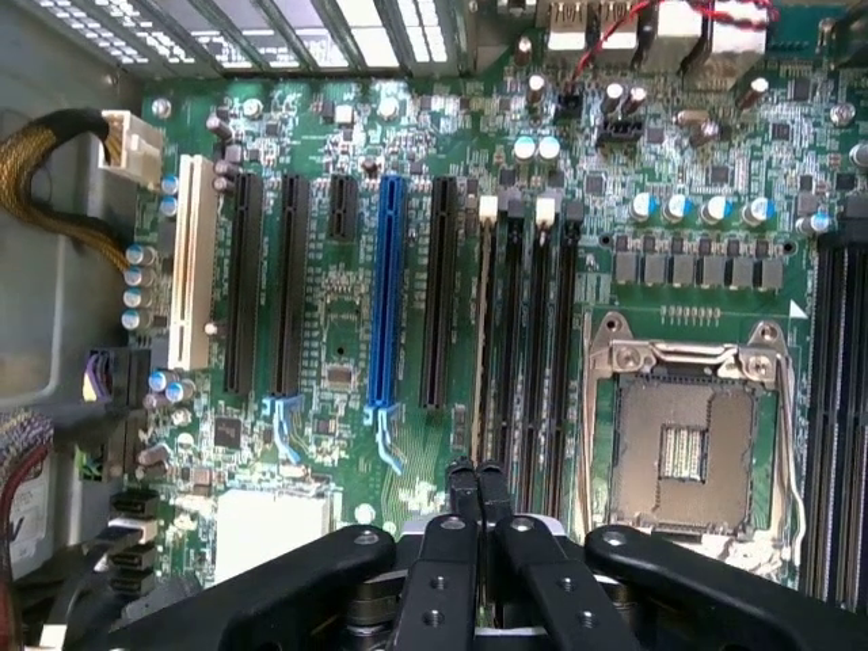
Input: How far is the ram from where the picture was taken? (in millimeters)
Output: 208 mm
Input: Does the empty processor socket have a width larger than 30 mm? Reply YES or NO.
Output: YES
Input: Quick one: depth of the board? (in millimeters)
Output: 219 mm
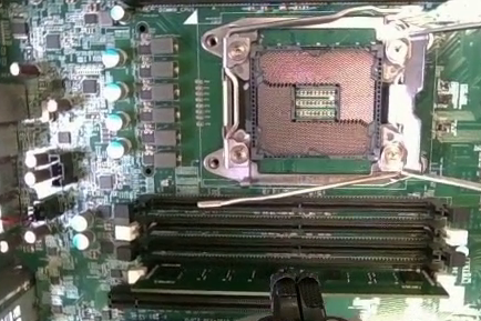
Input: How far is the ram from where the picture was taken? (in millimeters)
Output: 196 mm
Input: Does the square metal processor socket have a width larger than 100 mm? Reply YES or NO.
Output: NO
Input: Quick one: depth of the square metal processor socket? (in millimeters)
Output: 198 mm
